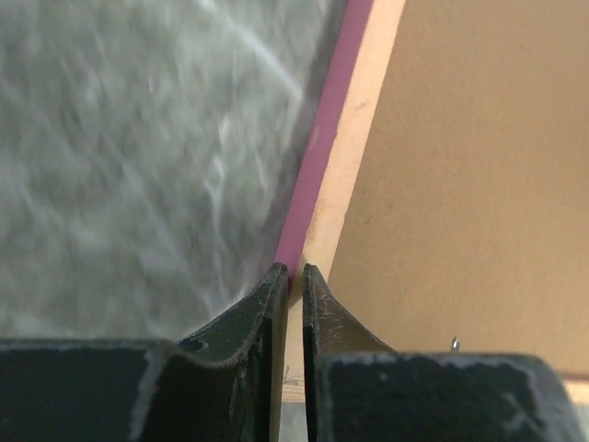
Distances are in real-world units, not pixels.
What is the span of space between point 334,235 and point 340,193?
0.018m

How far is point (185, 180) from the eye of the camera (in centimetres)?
14.5

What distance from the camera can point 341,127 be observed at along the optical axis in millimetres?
160

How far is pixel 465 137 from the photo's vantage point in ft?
0.675

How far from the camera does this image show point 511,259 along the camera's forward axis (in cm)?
24.0

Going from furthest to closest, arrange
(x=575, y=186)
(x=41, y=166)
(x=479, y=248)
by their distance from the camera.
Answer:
(x=575, y=186) → (x=479, y=248) → (x=41, y=166)

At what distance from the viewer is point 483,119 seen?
8.28 inches

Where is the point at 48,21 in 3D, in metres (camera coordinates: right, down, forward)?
(-0.073, -0.059, 0.120)

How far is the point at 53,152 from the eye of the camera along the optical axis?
0.125m

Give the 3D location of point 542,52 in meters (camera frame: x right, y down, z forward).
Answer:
(0.147, -0.099, 0.227)

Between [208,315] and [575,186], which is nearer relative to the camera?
[208,315]

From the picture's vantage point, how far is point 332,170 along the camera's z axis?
0.535 feet

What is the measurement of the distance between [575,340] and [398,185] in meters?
0.228

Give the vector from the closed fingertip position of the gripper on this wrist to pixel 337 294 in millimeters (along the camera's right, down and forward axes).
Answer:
(19, 15, 29)

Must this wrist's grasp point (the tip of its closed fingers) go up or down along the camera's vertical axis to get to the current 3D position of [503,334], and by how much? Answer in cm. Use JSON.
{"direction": "down", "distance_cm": 5.4}

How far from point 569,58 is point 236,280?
0.246 metres

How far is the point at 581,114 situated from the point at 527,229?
3.53 inches

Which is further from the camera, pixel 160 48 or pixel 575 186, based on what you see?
pixel 575 186

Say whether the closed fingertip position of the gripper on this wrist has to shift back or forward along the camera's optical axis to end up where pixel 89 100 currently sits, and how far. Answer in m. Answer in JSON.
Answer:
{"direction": "back", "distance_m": 0.022}

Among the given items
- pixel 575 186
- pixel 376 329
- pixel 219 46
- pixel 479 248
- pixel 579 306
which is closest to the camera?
pixel 219 46

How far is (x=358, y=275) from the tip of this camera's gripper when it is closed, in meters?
0.045

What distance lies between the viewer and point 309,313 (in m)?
0.095

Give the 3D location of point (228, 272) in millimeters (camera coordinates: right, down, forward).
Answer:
(-26, 20, 157)

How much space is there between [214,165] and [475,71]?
14.7 cm

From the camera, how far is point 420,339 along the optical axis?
0.681 ft

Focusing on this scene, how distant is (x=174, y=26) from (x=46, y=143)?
0.186 ft

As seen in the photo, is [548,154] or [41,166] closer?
[41,166]
